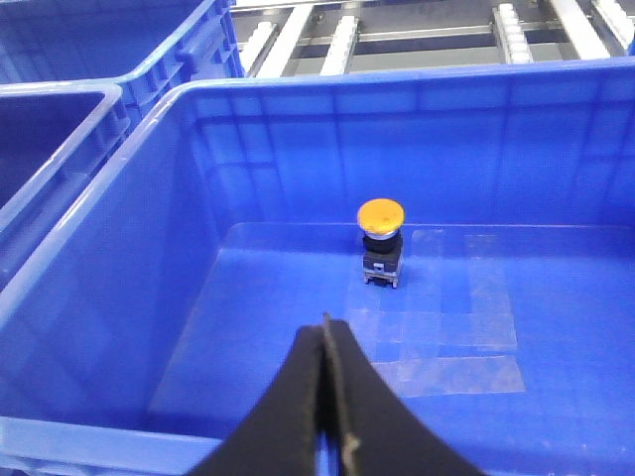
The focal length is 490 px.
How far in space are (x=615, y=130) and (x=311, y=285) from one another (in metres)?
0.284

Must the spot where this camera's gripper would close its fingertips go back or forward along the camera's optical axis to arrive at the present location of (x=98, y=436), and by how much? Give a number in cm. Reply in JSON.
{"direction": "forward", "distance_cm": 7.7}

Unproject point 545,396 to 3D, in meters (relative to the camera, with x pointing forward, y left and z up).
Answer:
(0.354, -0.166, -0.122)

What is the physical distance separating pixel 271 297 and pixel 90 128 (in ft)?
0.685

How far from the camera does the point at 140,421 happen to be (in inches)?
14.48

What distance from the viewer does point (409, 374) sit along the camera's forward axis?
1.252ft

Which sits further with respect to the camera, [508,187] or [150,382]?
[508,187]

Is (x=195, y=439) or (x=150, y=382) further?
(x=150, y=382)

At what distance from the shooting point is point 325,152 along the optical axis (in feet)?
1.469

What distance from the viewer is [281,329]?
0.427 m

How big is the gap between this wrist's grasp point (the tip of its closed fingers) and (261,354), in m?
0.306

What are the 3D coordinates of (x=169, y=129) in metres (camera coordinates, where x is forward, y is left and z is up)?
(0.406, 0.120, 0.081)

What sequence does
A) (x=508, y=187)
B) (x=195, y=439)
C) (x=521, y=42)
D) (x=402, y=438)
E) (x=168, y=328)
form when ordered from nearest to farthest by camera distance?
(x=402, y=438) < (x=195, y=439) < (x=168, y=328) < (x=508, y=187) < (x=521, y=42)

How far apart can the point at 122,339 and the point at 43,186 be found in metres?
0.121

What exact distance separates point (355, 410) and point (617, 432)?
337mm

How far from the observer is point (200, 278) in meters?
0.463

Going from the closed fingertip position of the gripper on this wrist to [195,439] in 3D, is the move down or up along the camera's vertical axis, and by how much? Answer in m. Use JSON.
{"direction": "down", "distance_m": 0.050}

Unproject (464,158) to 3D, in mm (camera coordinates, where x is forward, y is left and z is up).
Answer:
(428, -131, 60)

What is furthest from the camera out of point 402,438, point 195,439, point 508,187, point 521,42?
point 521,42

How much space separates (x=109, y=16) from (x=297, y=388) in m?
0.805

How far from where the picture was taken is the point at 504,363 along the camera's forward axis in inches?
14.87

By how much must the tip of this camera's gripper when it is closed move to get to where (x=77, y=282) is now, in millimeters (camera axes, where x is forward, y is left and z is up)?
(183, 147, -2)

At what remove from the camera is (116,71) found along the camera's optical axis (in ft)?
2.631

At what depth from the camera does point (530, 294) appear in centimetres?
41.7

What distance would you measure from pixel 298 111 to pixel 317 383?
360mm

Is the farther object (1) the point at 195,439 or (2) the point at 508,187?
(2) the point at 508,187

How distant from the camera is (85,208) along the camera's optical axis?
0.311 metres
